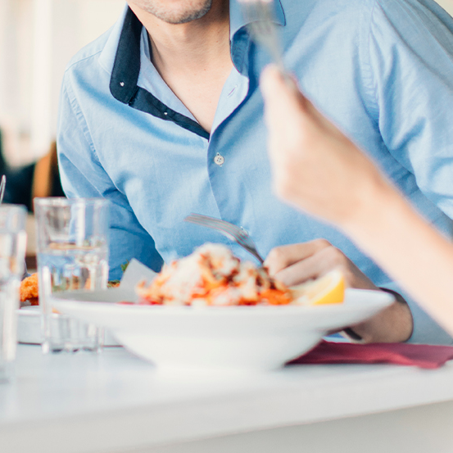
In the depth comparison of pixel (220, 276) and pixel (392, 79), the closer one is pixel (220, 276).
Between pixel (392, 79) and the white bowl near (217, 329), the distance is 0.659 metres.
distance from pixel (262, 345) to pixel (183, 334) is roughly 0.063 metres
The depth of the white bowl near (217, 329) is 1.143 metres.
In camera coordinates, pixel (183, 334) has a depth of 1.160 metres.
